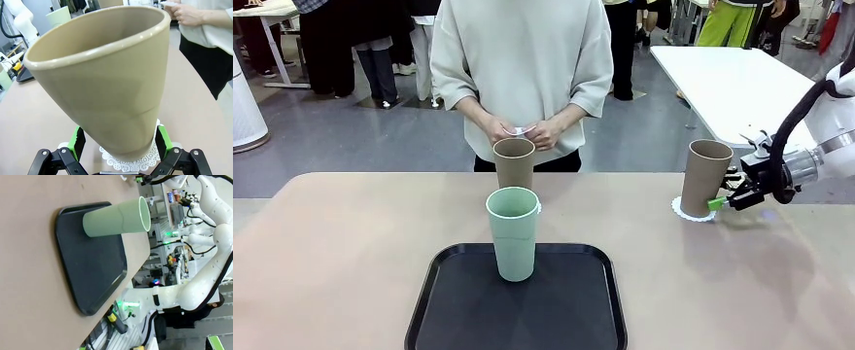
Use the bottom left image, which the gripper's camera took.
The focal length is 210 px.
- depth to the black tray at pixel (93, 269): 55 cm
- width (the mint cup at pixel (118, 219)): 7 cm
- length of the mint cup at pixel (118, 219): 17 cm
